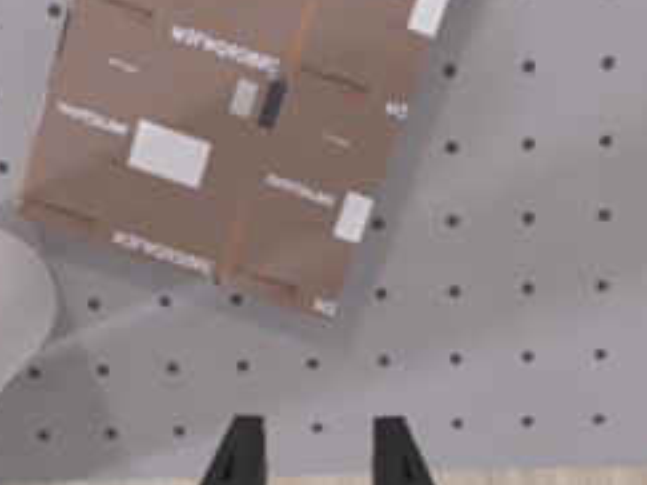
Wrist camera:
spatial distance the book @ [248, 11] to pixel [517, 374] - 0.199 m
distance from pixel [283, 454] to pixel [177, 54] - 0.192 m
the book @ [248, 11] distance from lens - 0.361 m
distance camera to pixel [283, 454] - 0.435 m
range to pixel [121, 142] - 0.379 m
